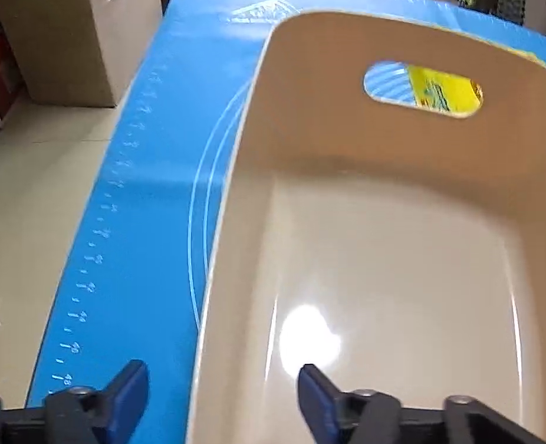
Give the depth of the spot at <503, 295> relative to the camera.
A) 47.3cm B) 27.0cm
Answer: B)
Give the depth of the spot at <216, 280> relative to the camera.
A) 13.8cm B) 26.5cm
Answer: A)
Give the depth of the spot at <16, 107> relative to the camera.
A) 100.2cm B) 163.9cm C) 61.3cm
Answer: A)
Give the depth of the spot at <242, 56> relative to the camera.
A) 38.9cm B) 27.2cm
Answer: A)
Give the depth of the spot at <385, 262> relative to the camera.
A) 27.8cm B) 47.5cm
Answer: A)
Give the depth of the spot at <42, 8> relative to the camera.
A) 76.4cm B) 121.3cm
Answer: A)
